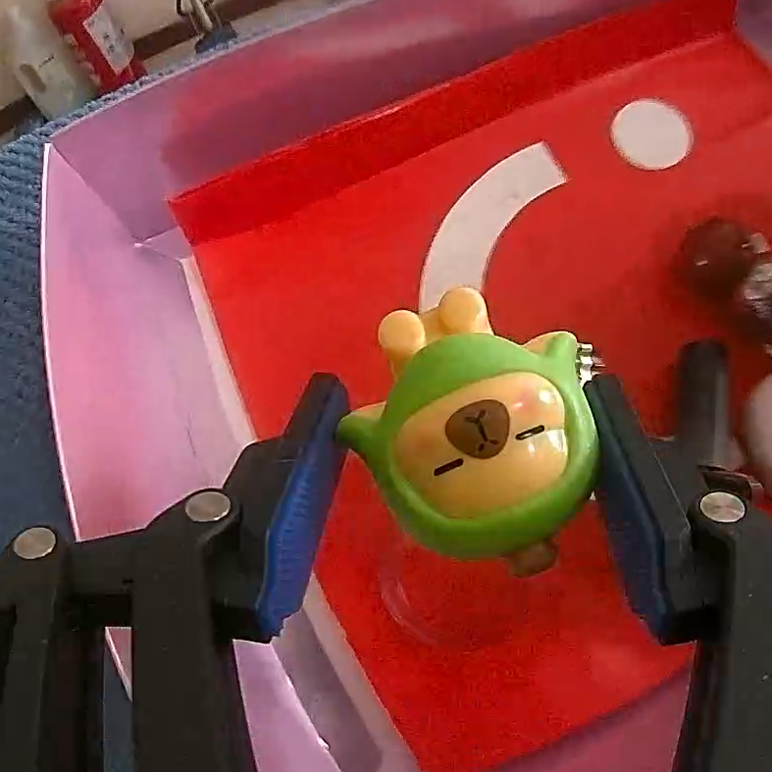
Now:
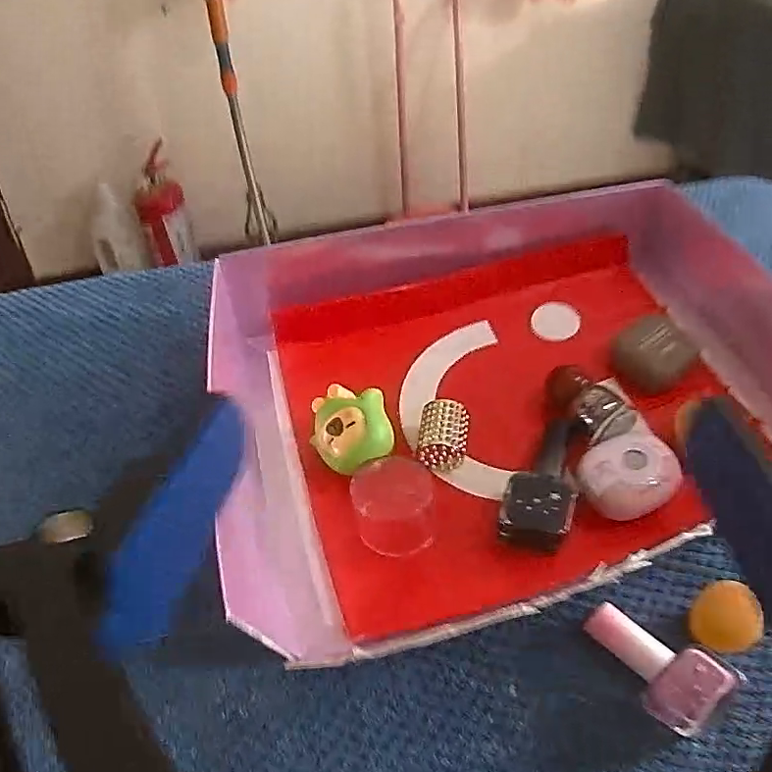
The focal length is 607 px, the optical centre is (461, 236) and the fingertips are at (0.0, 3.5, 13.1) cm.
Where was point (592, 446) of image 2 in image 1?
[765, 375]
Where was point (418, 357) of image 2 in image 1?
[442, 224]
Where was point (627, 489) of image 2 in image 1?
out of view
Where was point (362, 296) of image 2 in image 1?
[330, 132]
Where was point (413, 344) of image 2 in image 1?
[430, 203]
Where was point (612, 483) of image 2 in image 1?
out of view
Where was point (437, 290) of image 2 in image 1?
[451, 101]
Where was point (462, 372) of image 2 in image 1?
[520, 243]
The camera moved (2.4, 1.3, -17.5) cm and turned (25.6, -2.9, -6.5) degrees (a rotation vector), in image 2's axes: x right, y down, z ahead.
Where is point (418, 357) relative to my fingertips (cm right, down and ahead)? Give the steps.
In image 1: (442, 224)
Lens distortion: small
Without the rotation = (442, 224) rotated by (-25.6, 2.9, 6.5) degrees = (458, 511)
Disparity in y = 511 - 357 = 154 px
Pixels from centre = 511 - 236 = 275 px
Depth = (focal length * move down - pixels from centre * move ahead) / disparity = (607 * 1.3 - 275 * (-17.5)) / 154 = (789.1 - (-4812.5)) / 154 = 5601.6 / 154 = 36.4 cm
Right of the camera = (x - centre x) * depth / focal length = (418 - 461) * 36.4 / 607 = -2.6 cm
Down from the camera = (y - centre y) * depth / focal length = (357 - 236) * 36.4 / 607 = 7.3 cm
From the fingertips = (right, down, depth) - fingertips = (-2.6, 7.3, 36.4) - (0.0, 3.5, 13.1) = (-2.6, 3.8, 23.3) cm
Between the fingers? no
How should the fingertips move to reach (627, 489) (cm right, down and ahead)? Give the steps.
In image 1: out of view, so can't triangulate
Depth ≈ 26.7 cm
Right of the camera ≈ 8.0 cm
Down from the camera ≈ 12.2 cm
From the fingertips = (right, down, depth) - fingertips = (8.0, 12.2, 26.7) - (0.0, 3.5, 13.1) = (8.0, 8.7, 13.6) cm
Between the fingers? no
